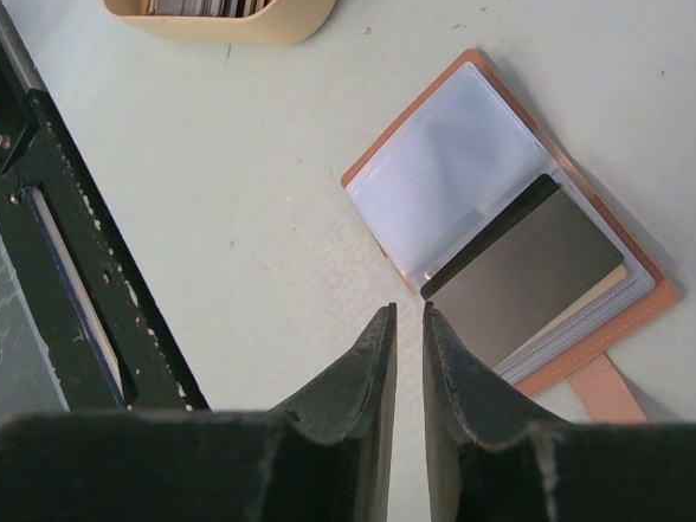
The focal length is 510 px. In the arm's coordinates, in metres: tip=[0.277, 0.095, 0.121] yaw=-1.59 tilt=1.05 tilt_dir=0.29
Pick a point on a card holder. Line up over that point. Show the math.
Card holder: at (463, 150)
Going straight down, the gripper lands at: (508, 311)
Error right in the picture ≈ -0.023 m
Error up in the picture ≈ 0.080 m
Picture right, in the arm's axes = (cos(yaw), sin(yaw)) = (cos(-1.59), sin(-1.59)) = (-0.019, -1.000)
Picture up, in the arm's axes = (-sin(yaw), cos(yaw)) = (1.000, -0.019)
Move = error right * picture right + error up * picture up = -0.023 * (-0.019, -1.000) + 0.080 * (1.000, -0.019) = (0.080, 0.021) m
Goal = tip + move = (0.277, 0.095) + (0.080, 0.021) = (0.357, 0.116) m
Distance to move = sqrt(0.080^2 + 0.021^2) = 0.083 m
Lined up before moving (within 0.02 m)? 0.083 >= 0.02, so no
